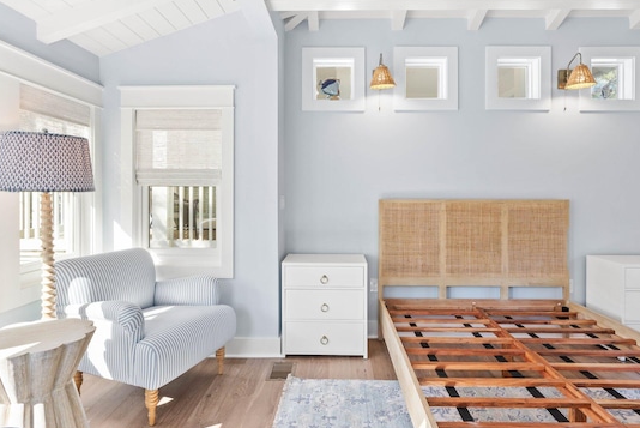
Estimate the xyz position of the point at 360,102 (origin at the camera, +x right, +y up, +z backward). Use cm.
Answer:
(33, 93, -359)

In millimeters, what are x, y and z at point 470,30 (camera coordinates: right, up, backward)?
(1243, 1515, -3533)

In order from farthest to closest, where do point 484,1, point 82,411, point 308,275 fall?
point 308,275 > point 484,1 > point 82,411

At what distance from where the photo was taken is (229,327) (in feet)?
9.56

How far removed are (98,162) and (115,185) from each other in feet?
0.66

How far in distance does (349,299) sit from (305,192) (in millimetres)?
1002

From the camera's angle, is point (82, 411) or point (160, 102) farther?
point (160, 102)

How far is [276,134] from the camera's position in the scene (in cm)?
320

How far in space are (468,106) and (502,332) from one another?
1857 millimetres

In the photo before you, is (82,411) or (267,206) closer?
(82,411)

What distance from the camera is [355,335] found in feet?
10.4

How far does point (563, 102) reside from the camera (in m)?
3.54

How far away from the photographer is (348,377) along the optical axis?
2887mm

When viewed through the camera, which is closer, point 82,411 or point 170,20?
point 82,411

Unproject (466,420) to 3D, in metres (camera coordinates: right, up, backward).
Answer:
(0.62, -0.87, -1.87)

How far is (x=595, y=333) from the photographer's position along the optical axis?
2794mm

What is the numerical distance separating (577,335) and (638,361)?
0.47 m

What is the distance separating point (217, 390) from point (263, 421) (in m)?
0.49

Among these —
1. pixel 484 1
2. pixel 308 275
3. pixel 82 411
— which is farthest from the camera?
pixel 308 275

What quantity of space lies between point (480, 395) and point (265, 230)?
5.82 ft

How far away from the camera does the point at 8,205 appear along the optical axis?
2423 millimetres

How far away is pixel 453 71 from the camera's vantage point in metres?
3.57

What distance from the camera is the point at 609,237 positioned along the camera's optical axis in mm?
3574
